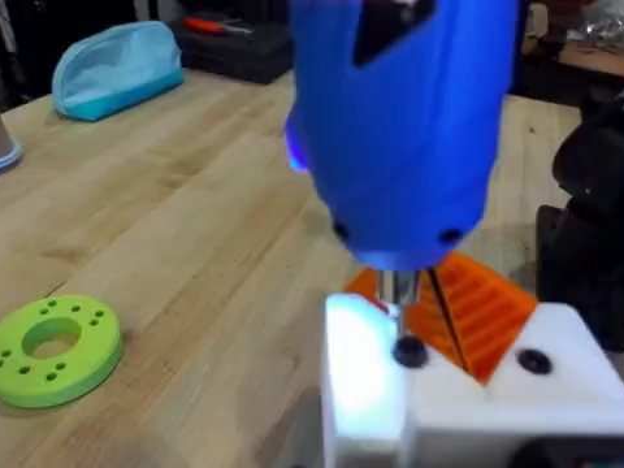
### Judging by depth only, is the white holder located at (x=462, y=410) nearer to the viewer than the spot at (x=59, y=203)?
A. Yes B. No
A. Yes

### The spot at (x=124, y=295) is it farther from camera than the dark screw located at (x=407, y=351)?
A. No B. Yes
B. Yes

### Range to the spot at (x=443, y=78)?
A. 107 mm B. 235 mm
A. 107 mm

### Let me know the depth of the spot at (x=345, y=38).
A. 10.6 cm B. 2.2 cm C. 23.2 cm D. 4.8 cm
A. 10.6 cm

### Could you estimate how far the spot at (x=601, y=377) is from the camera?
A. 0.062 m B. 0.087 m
B. 0.087 m

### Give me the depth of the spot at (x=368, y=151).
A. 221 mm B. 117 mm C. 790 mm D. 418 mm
B. 117 mm

